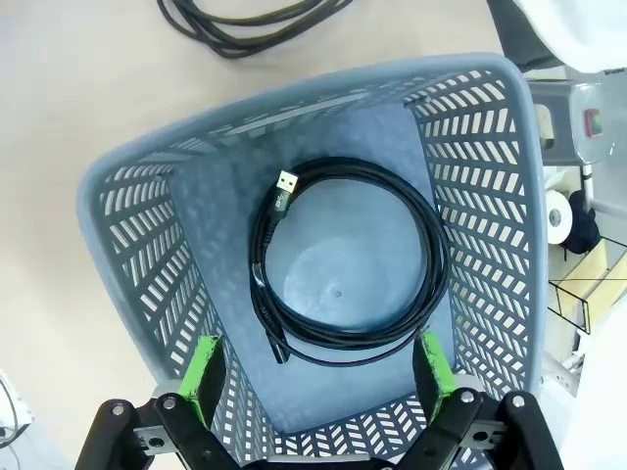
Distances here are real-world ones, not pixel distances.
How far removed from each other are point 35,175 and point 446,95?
324 mm

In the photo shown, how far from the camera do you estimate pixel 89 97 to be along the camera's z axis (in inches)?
8.72

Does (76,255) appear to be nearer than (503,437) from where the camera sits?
No

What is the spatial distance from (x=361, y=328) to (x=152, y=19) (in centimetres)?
31.4

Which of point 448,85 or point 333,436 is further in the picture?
point 333,436

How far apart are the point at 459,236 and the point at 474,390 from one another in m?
0.192

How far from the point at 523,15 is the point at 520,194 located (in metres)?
0.239

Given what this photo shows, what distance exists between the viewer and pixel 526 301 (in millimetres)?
198

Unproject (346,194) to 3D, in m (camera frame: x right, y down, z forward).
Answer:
(0.025, -0.038, 0.274)

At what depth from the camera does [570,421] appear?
47.9 cm

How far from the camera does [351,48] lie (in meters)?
0.245

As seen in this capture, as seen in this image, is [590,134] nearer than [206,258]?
No

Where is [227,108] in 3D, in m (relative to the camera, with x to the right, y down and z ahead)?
(-0.035, -0.054, 0.134)

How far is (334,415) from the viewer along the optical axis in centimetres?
33.6

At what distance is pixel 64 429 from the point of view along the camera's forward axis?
297mm

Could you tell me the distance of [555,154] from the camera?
93.9cm

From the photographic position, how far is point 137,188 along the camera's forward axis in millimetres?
183
